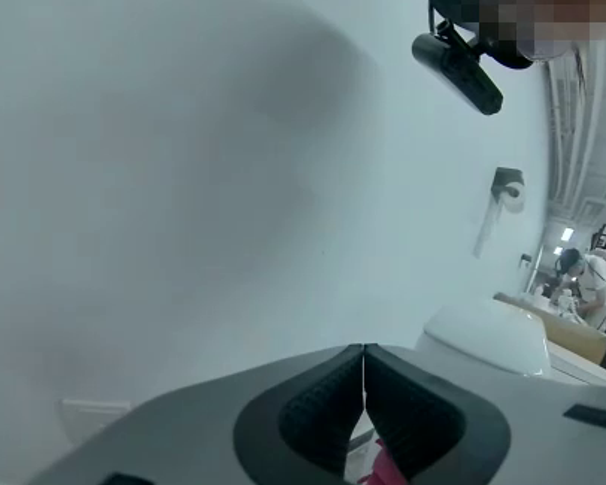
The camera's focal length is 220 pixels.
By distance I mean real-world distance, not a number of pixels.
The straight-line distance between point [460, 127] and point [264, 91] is 18.6 inches.
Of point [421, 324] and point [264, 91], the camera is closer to point [264, 91].
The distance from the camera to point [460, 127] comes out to 16.3 inches.
